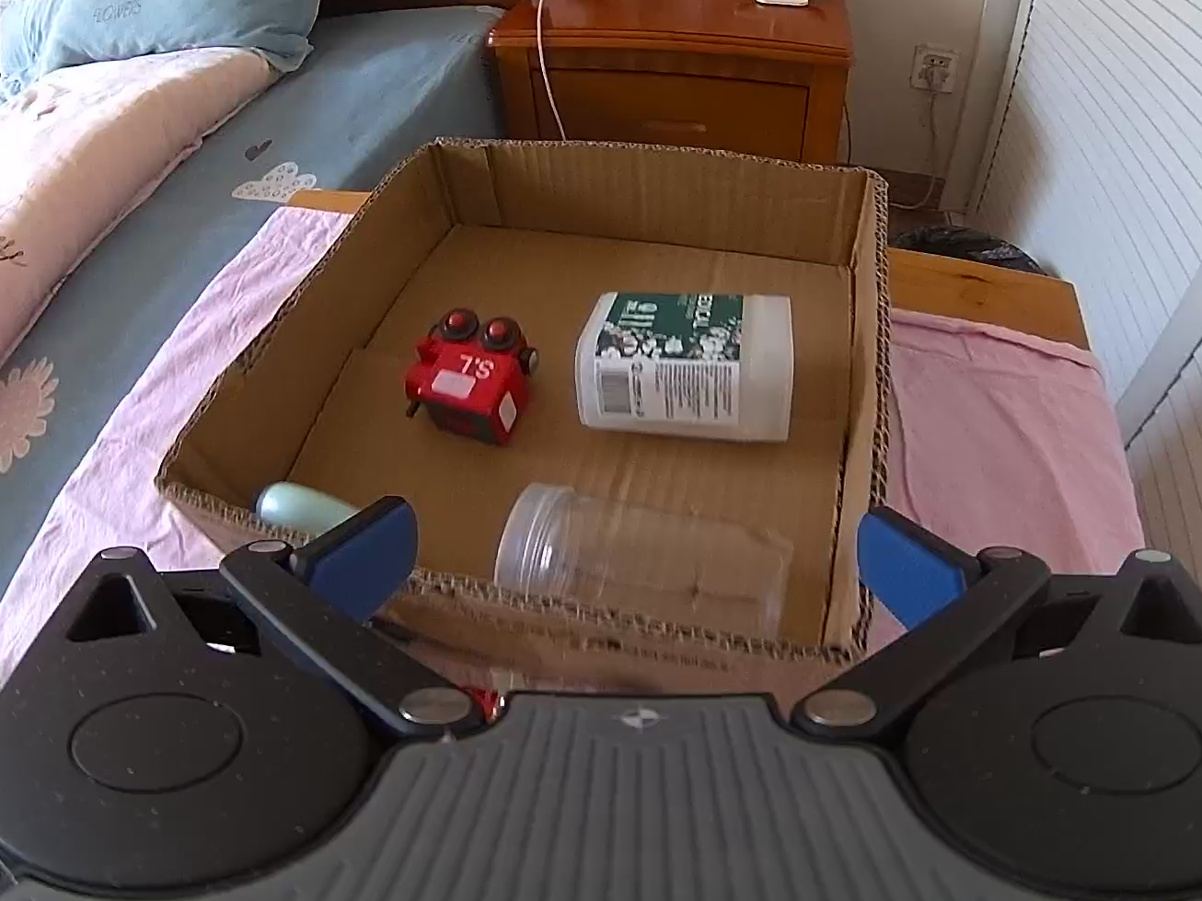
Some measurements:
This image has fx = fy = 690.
Please identify which of the white bottle at pixel (706, 367) and the cardboard box is nearest the camera. Answer: the white bottle
Exceeds 200 mm in width: the white bottle at pixel (706, 367)? Answer: nope
